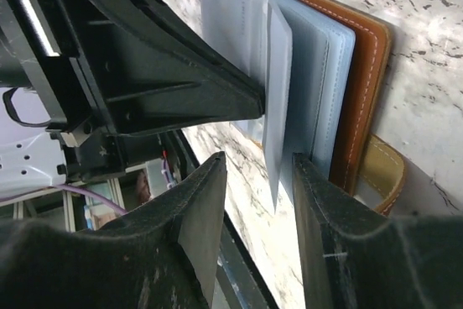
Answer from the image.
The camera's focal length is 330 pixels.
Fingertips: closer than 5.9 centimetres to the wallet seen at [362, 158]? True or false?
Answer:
True.
